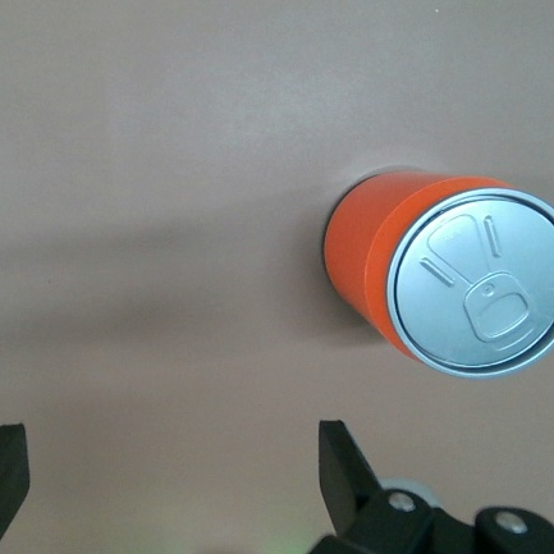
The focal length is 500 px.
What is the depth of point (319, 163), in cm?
59.8
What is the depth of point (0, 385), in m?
0.66
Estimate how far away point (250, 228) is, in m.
0.61
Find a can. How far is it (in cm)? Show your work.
Position in the image: (463, 266)
Edge pixels: (411, 356), (493, 180)
Size in pixels = √((493 - 411)² + (356 - 180)²) = 194 px
Real size ≈ 16.1 cm
Depth = focal length · real size / size in pixels = 500 · 16.1 / 194 = 41.5 cm
